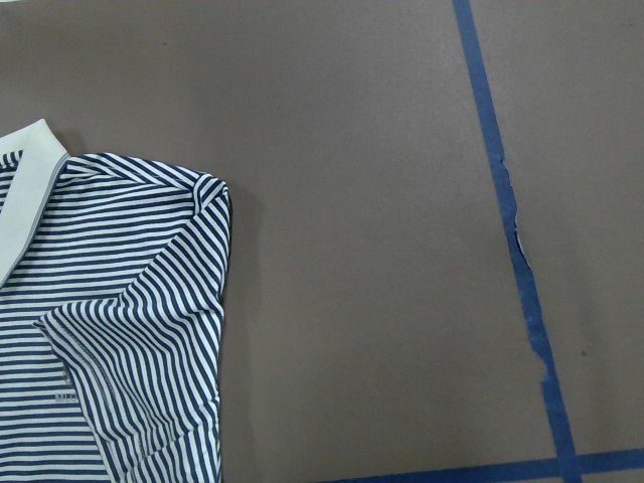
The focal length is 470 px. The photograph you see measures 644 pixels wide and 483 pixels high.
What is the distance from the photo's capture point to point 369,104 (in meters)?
0.31

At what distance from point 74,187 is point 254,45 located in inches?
6.67

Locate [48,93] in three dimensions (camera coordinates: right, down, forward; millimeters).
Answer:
(-222, -119, 374)

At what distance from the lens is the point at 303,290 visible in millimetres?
301

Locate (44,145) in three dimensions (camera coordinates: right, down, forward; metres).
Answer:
(-0.209, -0.071, 0.349)

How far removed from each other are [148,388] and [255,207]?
13.7 cm

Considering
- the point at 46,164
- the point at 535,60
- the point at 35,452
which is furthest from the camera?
the point at 46,164

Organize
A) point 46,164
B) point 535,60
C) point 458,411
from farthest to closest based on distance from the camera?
point 46,164
point 535,60
point 458,411

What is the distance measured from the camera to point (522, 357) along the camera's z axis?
0.868ft

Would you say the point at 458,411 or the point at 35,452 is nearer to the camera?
the point at 458,411

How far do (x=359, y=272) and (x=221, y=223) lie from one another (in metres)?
0.10

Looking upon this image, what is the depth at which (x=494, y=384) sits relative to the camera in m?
0.27

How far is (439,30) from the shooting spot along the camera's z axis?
0.31 m

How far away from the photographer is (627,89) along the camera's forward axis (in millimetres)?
276

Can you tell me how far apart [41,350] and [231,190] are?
0.581 feet

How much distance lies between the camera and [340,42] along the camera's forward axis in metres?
0.32

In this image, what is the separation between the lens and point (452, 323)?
27.6 centimetres

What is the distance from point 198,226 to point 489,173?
189 mm

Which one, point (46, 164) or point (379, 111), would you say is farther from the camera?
point (46, 164)

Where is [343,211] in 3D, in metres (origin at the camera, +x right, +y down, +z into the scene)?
(0.013, -0.018, 0.303)

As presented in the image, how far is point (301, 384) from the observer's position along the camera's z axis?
29.0cm

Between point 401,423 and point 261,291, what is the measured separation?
0.12 metres

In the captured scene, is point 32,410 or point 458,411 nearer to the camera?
point 458,411
